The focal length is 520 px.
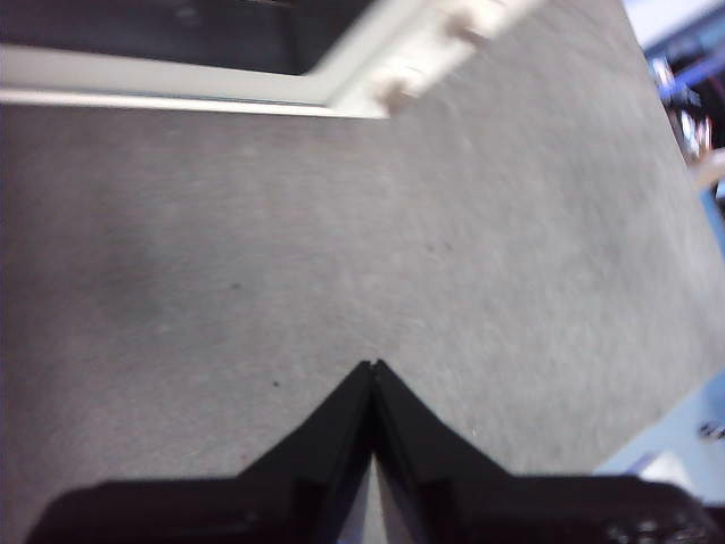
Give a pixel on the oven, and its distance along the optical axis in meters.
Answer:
[340, 68], 0.352 meters

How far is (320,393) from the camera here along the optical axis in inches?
14.44

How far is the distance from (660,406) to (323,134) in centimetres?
49.5

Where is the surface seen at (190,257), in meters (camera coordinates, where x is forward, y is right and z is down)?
(0.344, -0.113, -0.009)

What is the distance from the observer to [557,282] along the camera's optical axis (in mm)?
560

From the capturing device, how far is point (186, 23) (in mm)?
271

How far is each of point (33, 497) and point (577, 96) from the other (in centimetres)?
72.9

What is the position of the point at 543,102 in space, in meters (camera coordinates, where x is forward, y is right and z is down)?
(0.650, 0.228, -0.213)

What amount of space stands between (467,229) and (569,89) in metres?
0.333

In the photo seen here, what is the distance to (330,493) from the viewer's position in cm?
7.7

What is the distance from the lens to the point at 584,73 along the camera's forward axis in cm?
73.5

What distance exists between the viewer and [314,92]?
37.4cm

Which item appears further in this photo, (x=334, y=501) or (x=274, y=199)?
(x=274, y=199)

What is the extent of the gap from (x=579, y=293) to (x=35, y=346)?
1.684ft

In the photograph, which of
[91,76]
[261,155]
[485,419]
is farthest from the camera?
[485,419]

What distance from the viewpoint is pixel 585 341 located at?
1.827ft

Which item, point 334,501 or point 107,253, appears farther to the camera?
point 107,253

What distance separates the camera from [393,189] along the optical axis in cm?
46.5
